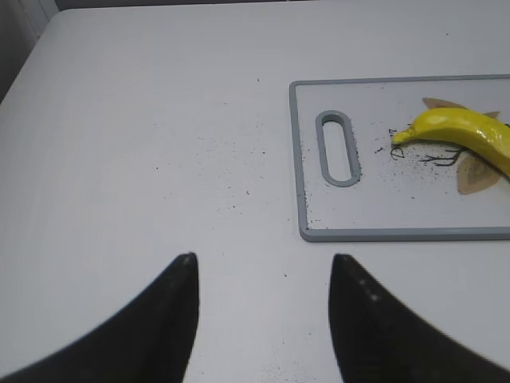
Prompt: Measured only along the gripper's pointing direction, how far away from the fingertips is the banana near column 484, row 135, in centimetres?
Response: 28.7

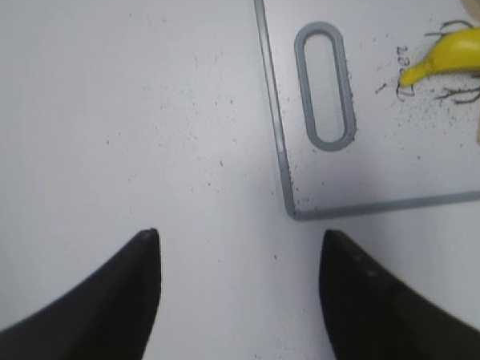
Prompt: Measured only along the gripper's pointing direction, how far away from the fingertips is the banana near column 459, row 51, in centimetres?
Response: 20.1

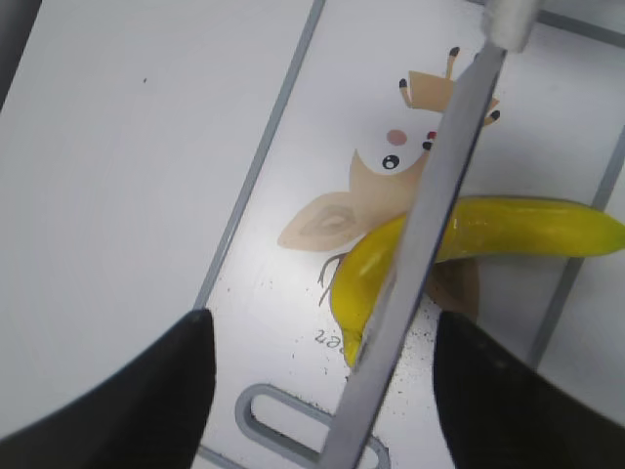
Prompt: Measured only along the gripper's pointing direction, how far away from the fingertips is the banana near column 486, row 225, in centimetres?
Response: 15.4

